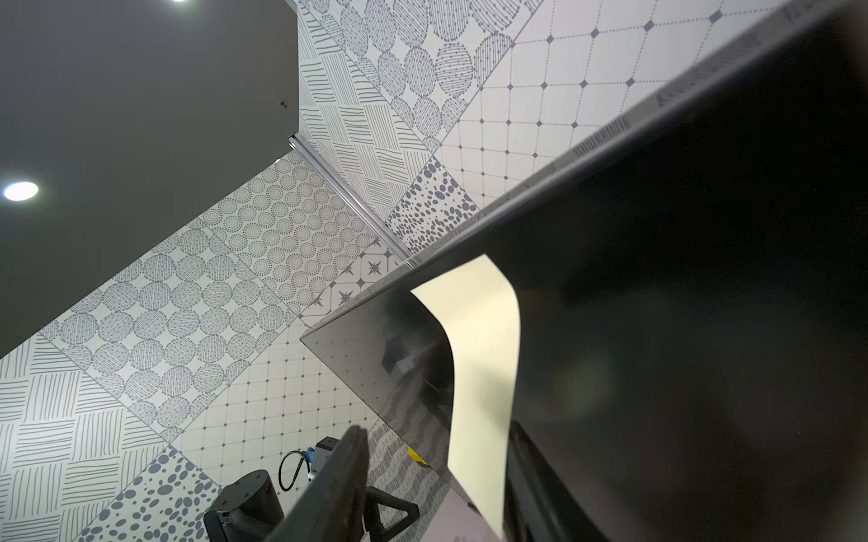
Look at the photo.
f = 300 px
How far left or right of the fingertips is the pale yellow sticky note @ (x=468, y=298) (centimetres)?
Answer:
Right by 1.3 centimetres
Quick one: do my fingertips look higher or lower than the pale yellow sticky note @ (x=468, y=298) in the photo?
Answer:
Lower
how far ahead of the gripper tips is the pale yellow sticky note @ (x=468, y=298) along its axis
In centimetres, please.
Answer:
3.3 centimetres
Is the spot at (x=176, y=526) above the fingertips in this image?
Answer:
No
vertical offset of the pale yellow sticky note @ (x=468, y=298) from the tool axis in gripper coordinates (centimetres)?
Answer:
Up by 2.7 centimetres
